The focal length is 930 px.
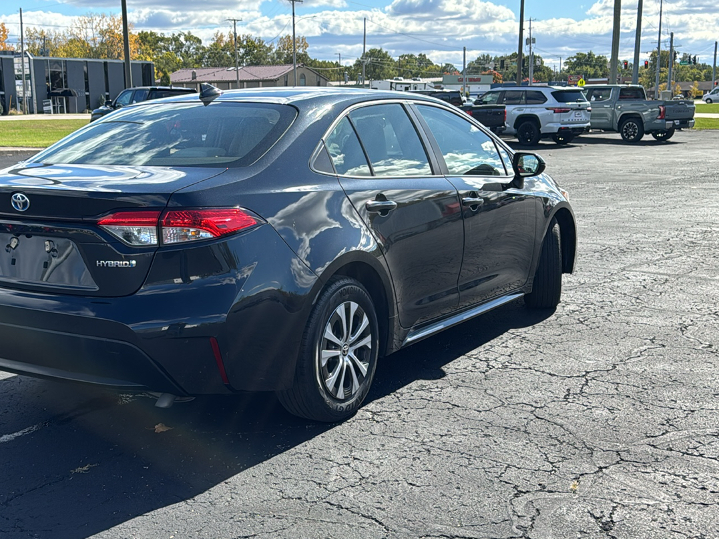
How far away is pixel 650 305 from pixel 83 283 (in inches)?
186

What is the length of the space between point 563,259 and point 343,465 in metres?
3.59

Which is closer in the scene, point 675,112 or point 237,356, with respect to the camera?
point 237,356

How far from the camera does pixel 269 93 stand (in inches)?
199

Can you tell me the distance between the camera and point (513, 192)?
6011 mm

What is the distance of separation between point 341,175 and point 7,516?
7.26 ft

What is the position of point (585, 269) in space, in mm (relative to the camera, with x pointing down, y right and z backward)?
(-2, 2042, -8587)

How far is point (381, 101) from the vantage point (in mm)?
5239

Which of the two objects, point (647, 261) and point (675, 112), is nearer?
point (647, 261)

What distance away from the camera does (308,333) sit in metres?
4.21

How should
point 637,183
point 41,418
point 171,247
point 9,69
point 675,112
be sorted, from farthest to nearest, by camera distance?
1. point 9,69
2. point 675,112
3. point 637,183
4. point 41,418
5. point 171,247

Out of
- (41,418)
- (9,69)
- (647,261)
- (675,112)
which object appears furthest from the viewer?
(9,69)

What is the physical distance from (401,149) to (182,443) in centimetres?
203

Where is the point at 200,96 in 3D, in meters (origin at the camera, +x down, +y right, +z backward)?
(-0.95, -0.87, -5.01)

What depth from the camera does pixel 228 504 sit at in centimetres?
362

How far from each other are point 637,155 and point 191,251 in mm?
21984

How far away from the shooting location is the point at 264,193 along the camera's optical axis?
409 centimetres

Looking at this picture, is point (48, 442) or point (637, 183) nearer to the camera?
point (48, 442)

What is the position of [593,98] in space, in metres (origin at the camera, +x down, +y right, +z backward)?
(-5.78, 7.88, -31.98)

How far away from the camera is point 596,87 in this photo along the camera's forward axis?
31818 millimetres

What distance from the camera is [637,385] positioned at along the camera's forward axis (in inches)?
204

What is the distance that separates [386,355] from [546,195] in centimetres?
216

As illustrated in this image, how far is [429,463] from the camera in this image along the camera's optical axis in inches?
160
